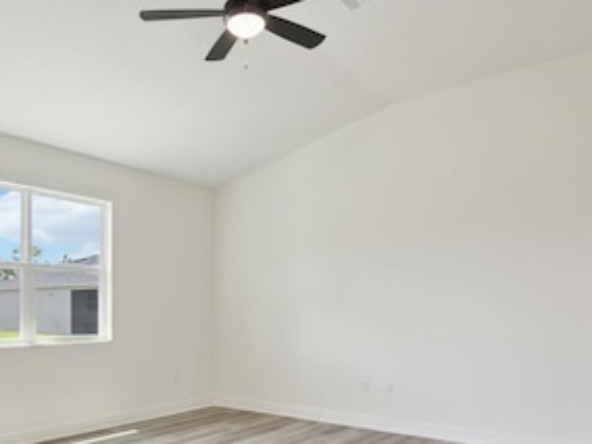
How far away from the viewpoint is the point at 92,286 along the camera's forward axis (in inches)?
213

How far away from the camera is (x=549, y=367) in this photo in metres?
4.77

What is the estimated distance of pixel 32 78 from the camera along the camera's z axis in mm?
3949

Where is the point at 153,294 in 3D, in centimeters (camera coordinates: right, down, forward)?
(-171, 87, 596)

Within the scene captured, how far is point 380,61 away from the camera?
4.91m

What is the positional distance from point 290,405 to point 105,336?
2293 millimetres

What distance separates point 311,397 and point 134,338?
2.13 m

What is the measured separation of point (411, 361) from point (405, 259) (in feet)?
3.39

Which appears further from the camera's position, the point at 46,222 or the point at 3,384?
the point at 46,222

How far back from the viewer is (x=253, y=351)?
6386mm

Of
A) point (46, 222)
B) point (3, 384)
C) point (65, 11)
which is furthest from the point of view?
point (46, 222)

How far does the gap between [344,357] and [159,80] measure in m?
3.37

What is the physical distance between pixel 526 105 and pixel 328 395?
337 cm

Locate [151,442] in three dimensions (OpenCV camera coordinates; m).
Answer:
(-1.36, 2.07, 4.53)

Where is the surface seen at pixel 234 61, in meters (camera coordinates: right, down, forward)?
(-0.54, -1.24, 4.46)

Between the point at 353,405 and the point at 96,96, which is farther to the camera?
the point at 353,405

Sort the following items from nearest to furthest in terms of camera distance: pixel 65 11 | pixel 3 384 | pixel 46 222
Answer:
1. pixel 65 11
2. pixel 3 384
3. pixel 46 222

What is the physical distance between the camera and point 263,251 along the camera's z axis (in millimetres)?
6525

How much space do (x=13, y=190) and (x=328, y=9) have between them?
3.16 meters

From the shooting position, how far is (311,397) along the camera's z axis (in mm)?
5874

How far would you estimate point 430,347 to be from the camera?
529 cm

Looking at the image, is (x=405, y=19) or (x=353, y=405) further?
(x=353, y=405)

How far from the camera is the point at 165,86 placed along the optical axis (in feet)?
14.8
